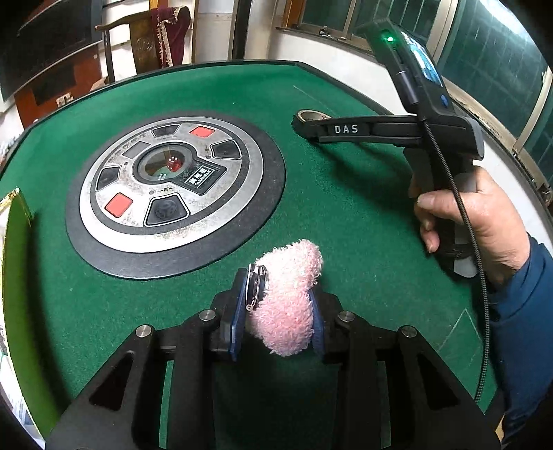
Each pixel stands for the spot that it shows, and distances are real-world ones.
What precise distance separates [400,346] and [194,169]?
0.636 ft

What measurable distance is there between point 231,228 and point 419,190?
159mm

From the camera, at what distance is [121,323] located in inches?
3.88

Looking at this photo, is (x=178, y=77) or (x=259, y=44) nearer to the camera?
(x=178, y=77)

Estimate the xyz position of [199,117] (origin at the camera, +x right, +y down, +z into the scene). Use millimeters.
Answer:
(-95, -140, 238)

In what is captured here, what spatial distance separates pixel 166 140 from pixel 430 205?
0.26 m

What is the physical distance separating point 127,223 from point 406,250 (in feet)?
0.78

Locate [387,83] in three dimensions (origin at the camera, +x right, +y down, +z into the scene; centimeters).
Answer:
(63.1, -80.0, 86.8)

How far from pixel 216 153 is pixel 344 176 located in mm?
131

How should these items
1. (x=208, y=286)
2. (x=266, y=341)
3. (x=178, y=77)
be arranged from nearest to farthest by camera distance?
(x=266, y=341) → (x=208, y=286) → (x=178, y=77)

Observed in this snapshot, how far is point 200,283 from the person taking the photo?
0.411 feet

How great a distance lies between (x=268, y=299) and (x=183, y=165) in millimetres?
151

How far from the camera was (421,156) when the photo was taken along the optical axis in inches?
4.89

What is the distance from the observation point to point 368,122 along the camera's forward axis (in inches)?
4.80

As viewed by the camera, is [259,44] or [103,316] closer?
[103,316]

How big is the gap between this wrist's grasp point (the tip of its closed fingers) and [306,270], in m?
0.04

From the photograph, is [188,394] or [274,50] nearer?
[188,394]

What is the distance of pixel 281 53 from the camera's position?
57.68 inches

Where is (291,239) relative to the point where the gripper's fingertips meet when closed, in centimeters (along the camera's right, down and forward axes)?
(1.3, -2.6, 2.4)

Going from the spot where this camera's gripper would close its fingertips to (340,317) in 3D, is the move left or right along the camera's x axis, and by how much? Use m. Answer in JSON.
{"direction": "right", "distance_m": 0.027}

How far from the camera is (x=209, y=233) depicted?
14.6 centimetres

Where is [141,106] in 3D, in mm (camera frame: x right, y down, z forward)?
(-213, -193, 254)

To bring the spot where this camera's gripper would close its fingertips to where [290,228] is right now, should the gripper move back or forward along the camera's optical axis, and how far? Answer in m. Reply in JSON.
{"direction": "forward", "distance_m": 0.029}

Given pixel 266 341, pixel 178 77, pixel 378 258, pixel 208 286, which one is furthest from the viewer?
pixel 178 77

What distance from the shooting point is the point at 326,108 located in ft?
1.03

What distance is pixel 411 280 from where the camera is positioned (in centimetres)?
14.8

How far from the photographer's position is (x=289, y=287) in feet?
0.31
